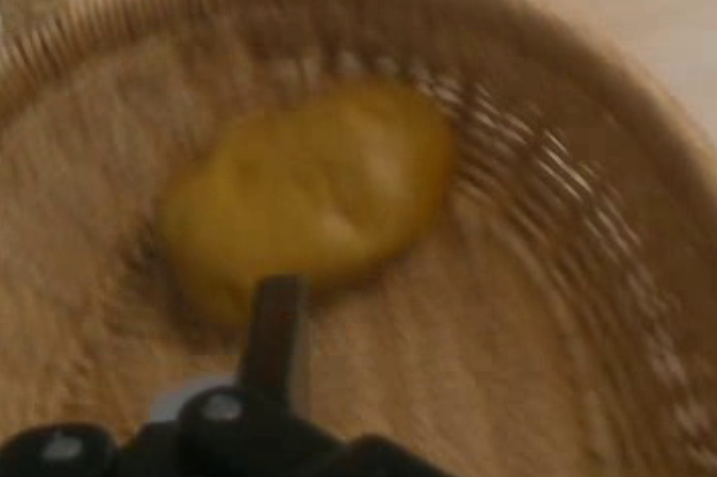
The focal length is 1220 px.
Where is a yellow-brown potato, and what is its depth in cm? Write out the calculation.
Pixel: (319, 187)
Edges: (168, 249), (451, 143)
Size in the image = √((451 - 168)² + (249 - 143)²) = 302 px
Actual size ≈ 9.0 cm
Distance = focal length · actual size / size in the image = 1220 · 9.0 / 302 = 36.4 cm
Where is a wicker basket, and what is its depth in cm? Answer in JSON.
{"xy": [581, 333], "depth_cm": 36.1}
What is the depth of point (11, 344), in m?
0.382
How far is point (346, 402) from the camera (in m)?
0.370
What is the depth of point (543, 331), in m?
0.367
